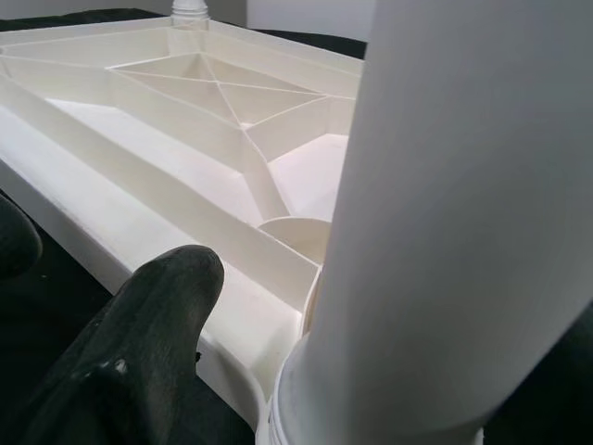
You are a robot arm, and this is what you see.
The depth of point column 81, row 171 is 19.8 centimetres.
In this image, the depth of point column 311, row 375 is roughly 6.8 centimetres.
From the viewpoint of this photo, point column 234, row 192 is 22.3 centimetres away.
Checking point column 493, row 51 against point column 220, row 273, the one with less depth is point column 493, row 51.
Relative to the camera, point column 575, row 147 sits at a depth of 4.4 centimetres.
